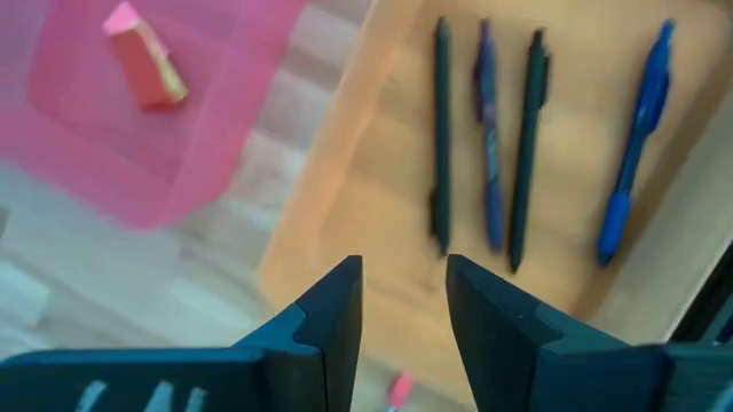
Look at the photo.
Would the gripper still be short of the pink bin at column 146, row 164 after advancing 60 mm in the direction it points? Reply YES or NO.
YES
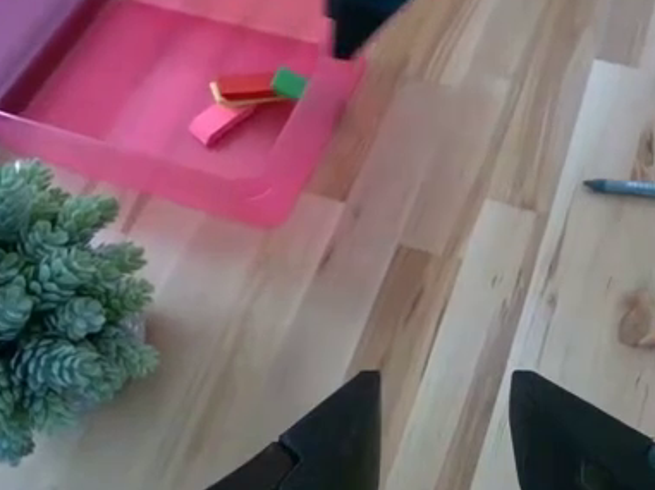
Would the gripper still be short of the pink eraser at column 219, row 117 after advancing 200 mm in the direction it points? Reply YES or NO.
YES
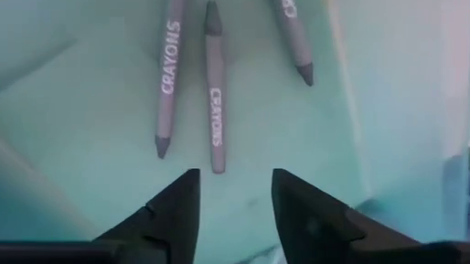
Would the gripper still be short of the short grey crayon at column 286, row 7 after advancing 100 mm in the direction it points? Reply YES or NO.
NO
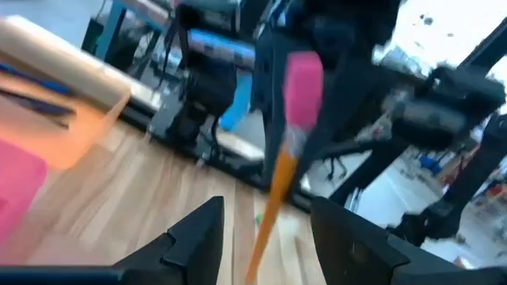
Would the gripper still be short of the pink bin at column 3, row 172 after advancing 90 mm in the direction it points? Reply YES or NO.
YES
